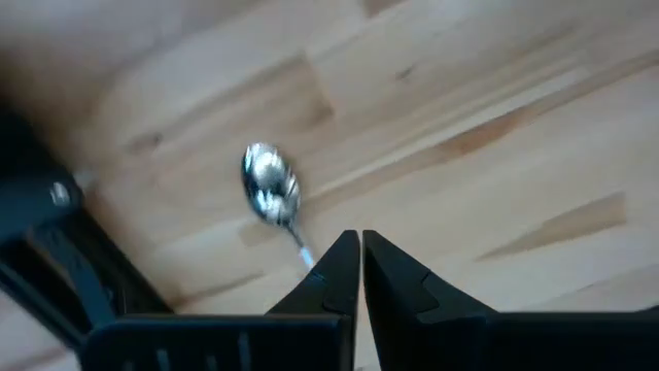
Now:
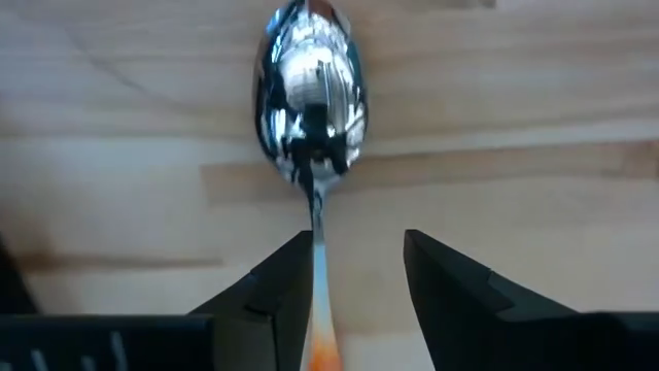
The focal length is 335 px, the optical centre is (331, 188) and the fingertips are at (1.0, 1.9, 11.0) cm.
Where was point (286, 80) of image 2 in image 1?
[256, 177]
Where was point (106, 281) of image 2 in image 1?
[210, 300]
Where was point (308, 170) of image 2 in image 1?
[284, 215]
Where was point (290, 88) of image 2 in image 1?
[259, 179]
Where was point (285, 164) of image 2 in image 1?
[272, 217]
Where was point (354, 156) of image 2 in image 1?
[299, 202]
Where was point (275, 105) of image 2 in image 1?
[255, 190]
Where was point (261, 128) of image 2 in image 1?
[253, 203]
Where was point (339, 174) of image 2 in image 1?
[295, 213]
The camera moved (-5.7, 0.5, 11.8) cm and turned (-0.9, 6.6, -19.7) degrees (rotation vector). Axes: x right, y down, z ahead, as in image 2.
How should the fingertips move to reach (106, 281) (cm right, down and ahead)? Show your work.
Match in image 1: (210, 300)
Lens distortion: small
Without the rotation = (210, 300) rotated by (0.9, -6.6, 19.7) degrees = (133, 244)
Disparity in y = 244 - 281 = -37 px
Pixels from centre = 244 - 188 = 56 px
Depth = (focal length * move down - pixels from centre * move ahead) / disparity = (335 * 0.5 - 56 * 11.8) / (-37) = (167.5 - 660.8) / (-37) = -493.3 / (-37) = 13.3 cm
Right of the camera ≈ -9.1 cm
Down from the camera ≈ 3.8 cm
From the fingertips = (right, down, depth) - fingertips = (-9.1, 3.8, 13.3) - (1.0, 1.9, 11.0) = (-10.1, 1.9, 2.3) cm
Between the fingers? no
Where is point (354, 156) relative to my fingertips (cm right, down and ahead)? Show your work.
Match in image 1: (299, 202)
Lens distortion: small
Without the rotation = (299, 202) rotated by (0.9, -6.6, 19.7) degrees = (258, 179)
Disparity in x = 258 - 354 = -96 px
Pixels from centre = 258 - 331 = -73 px
Depth = (focal length * move right - pixels from centre * move ahead) / disparity = (335 * (-5.7) - (-73) * 11.8) / (-96) = (-1909.5 - (-861.4)) / (-96) = -1048.1 / (-96) = 10.9 cm
Right of the camera = (x - centre x) * depth / focal length = (354 - 331) * 10.9 / 335 = 0.7 cm
Down from the camera = (y - centre y) * depth / focal length = (156 - 188) * 10.9 / 335 = -1.0 cm
From the fingertips = (right, down, depth) - fingertips = (0.7, -1.0, 10.9) - (1.0, 1.9, 11.0) = (-0.3, -2.9, -0.1) cm
Between the fingers? no
